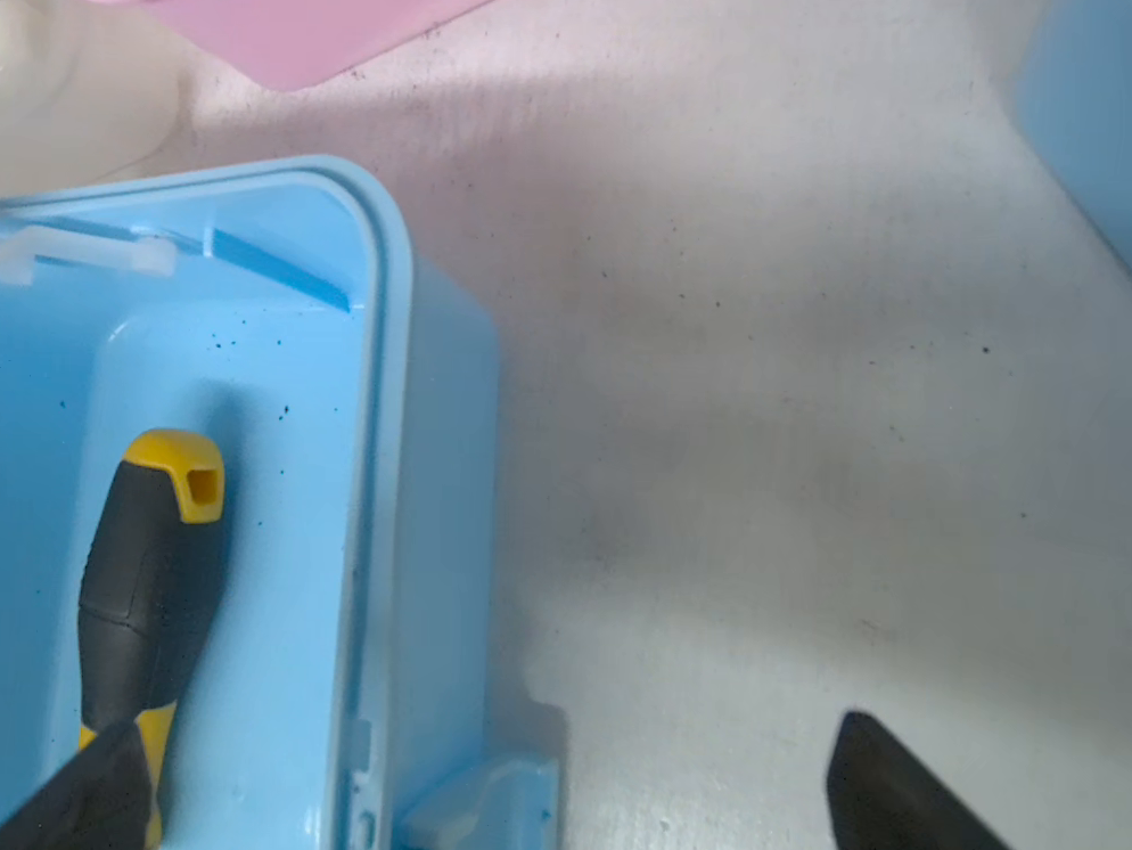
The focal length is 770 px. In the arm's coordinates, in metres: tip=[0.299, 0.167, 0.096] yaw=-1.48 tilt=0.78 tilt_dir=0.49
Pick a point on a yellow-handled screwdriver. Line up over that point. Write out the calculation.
Yellow-handled screwdriver: at (153, 562)
Spot straight below the gripper: (600, 669)
Offset right in the image ≈ -0.106 m
Offset up in the image ≈ 0.021 m
Image right, in the arm's axes = (cos(yaw), sin(yaw)) = (cos(-1.48), sin(-1.48)) = (0.091, -0.996)
Image up, in the arm's axes = (-sin(yaw), cos(yaw)) = (0.996, 0.091)
Move = offset right × image right + offset up × image up = -0.106 × (0.091, -0.996) + 0.021 × (0.996, 0.091) = (0.011, 0.107) m
Goal = tip + move = (0.299, 0.167) + (0.011, 0.107) = (0.310, 0.274) m
Length of the move = √(0.011² + 0.107²) = 0.108 m
Lined up before the move (within 0.02 m)? 0.108 ≥ 0.02, so no
